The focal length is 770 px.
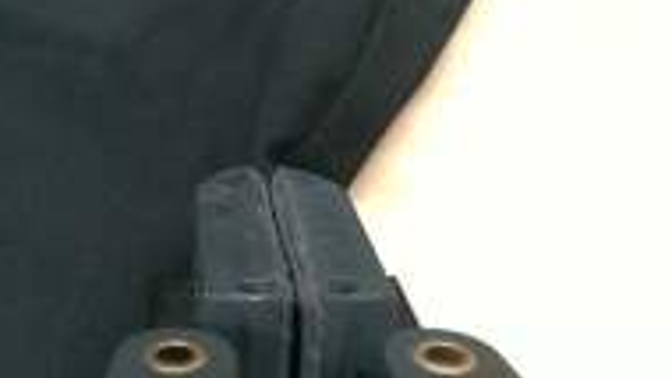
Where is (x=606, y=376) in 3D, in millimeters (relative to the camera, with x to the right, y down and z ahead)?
(39, 28, 122)

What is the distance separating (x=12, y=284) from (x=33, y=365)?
0.011 m

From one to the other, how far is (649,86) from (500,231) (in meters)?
0.040

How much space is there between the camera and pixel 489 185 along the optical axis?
0.134 meters

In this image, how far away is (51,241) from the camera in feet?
0.330

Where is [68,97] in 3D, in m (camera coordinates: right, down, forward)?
(-0.041, -0.014, 0.114)

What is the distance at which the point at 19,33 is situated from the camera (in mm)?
119

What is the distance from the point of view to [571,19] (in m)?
0.149

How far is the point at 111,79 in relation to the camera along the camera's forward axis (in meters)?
0.115

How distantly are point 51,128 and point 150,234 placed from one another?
2.5 cm

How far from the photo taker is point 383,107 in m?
0.134

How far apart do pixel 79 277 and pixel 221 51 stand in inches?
1.66

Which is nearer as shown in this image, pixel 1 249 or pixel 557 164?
pixel 1 249

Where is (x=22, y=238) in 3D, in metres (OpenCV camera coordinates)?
(-0.043, 0.007, 0.100)

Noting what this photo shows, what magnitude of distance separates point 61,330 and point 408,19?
8.3 centimetres

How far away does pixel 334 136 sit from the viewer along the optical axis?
11.7 centimetres

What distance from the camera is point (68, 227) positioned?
0.102 meters

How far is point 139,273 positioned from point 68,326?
1.2 centimetres

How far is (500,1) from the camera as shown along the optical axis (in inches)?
5.89
